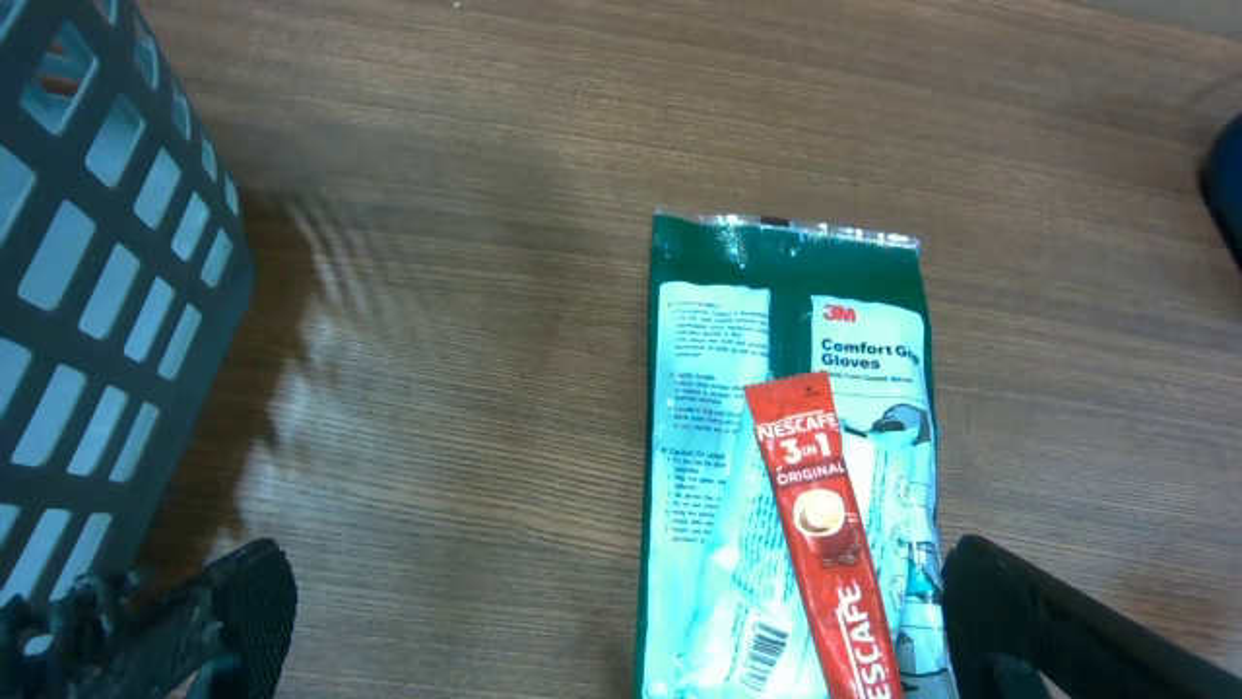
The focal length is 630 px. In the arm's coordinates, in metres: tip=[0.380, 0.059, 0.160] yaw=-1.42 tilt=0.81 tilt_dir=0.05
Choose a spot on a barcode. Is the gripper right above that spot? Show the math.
Barcode: pixel (769, 639)
Spot straight below the gripper: (579, 578)
Gap right in the picture ≈ 0.067 m
Gap up in the picture ≈ -0.020 m
Picture right, in the arm's axes = (cos(yaw), sin(yaw)) = (cos(-1.42), sin(-1.42)) = (0.150, -0.989)
Picture up, in the arm's axes = (-sin(yaw), cos(yaw)) = (0.989, 0.150)
Move = gap right * picture right + gap up * picture up = 0.067 * (0.150, -0.989) + (-0.020) * (0.989, 0.150) = (-0.010, -0.069) m
Goal = tip + move = (0.380, 0.059) + (-0.010, -0.069) = (0.370, -0.010) m
Length of the move = sqrt((-0.010)^2 + (-0.069)^2) = 0.070 m
Lined up (within 0.02 m)? 0.070 >= 0.02, so no
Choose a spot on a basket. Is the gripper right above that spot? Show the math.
Basket: pixel (127, 263)
Spot straight below the gripper: (579, 578)
Gap right in the picture ≈ -0.136 m
Gap up in the picture ≈ 0.083 m
Picture right, in the arm's axes = (cos(yaw), sin(yaw)) = (cos(-1.42), sin(-1.42)) = (0.150, -0.989)
Picture up, in the arm's axes = (-sin(yaw), cos(yaw)) = (0.989, 0.150)
Move = gap right * picture right + gap up * picture up = -0.136 * (0.150, -0.989) + 0.083 * (0.989, 0.150) = (0.062, 0.147) m
Goal = tip + move = (0.380, 0.059) + (0.062, 0.147) = (0.442, 0.206) m
Length of the move = sqrt(0.062^2 + 0.147^2) = 0.160 m
Lined up (within 0.02 m)? 0.160 >= 0.02, so no
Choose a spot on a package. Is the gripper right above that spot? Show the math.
Package: pixel (786, 299)
Spot straight below the gripper: (579, 578)
Gap right in the picture ≈ 0.092 m
Gap up in the picture ≈ 0.122 m
Picture right, in the arm's axes = (cos(yaw), sin(yaw)) = (cos(-1.42), sin(-1.42)) = (0.150, -0.989)
Picture up, in the arm's axes = (-sin(yaw), cos(yaw)) = (0.989, 0.150)
Move = gap right * picture right + gap up * picture up = 0.092 * (0.150, -0.989) + 0.122 * (0.989, 0.150) = (0.134, -0.073) m
Goal = tip + move = (0.380, 0.059) + (0.134, -0.073) = (0.514, -0.014) m
Length of the move = sqrt(0.134^2 + (-0.073)^2) = 0.153 m
Lined up (within 0.02 m)? 0.153 >= 0.02, so no
